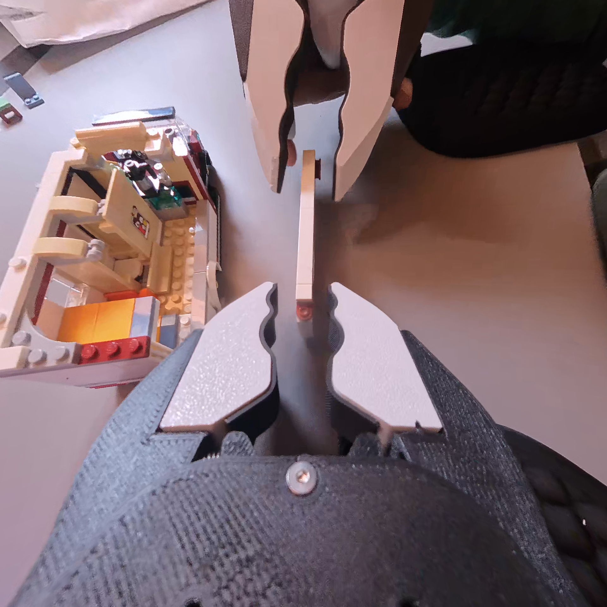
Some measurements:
In camera coordinates, the surface at <23, 249> has a depth of 108 mm.
In camera coordinates, the surface at <167, 44> has a depth of 303 mm.
In camera coordinates, the surface at <185, 336> has a depth of 135 mm.
In camera coordinates, the surface at <346, 282> has a depth of 172 mm.
In camera coordinates, the surface at <471, 159> has a depth of 211 mm.
In camera coordinates, the surface at <104, 66> has a depth of 290 mm.
By my estimate, the surface at <269, 161> is 147 mm from the camera.
